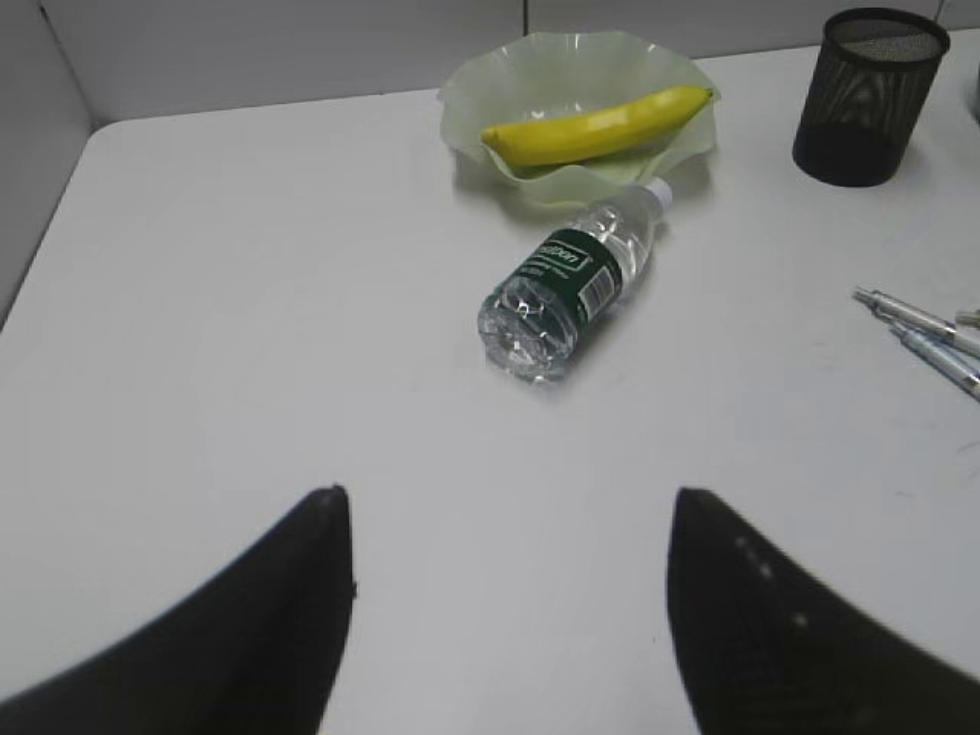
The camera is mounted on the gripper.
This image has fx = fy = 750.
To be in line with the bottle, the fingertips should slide 2.4 centimeters to the right.
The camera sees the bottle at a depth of 43.0 centimeters.
